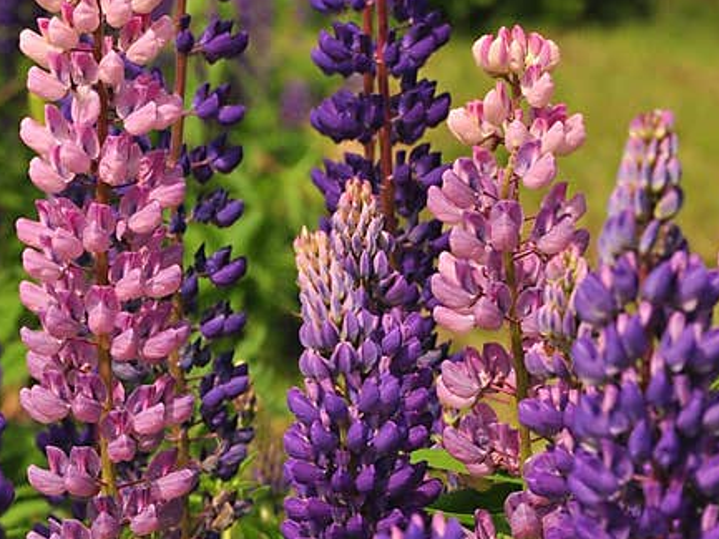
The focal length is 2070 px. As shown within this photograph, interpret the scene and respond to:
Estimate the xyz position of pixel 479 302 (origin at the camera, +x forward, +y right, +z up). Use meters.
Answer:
(3.15, 0.18, -0.05)

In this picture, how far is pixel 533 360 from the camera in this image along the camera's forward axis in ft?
9.84

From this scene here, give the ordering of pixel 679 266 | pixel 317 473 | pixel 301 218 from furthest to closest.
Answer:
pixel 301 218 → pixel 317 473 → pixel 679 266

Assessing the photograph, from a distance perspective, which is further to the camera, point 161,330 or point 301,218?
point 301,218

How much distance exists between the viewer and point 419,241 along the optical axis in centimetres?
350

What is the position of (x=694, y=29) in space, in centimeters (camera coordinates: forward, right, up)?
(1813, 290, 209)

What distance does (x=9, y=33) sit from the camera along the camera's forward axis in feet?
23.1

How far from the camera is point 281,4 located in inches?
584

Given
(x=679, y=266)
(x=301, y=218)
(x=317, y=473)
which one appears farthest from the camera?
(x=301, y=218)

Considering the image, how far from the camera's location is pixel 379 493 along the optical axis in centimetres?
289

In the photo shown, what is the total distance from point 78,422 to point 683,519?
1.14 m

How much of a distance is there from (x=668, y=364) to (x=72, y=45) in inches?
43.6

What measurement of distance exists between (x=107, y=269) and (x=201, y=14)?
17.6 ft

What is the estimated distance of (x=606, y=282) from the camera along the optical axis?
225 cm

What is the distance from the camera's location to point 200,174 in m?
3.40

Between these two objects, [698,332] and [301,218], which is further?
[301,218]

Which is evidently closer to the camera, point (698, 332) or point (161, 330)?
point (698, 332)

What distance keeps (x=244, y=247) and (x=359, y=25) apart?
2.26 meters

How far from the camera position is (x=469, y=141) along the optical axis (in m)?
3.21

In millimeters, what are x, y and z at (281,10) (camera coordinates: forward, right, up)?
(15157, -572, 1902)

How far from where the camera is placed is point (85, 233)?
9.52 feet

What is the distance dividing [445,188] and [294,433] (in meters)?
0.49

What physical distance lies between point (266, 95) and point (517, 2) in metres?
10.6
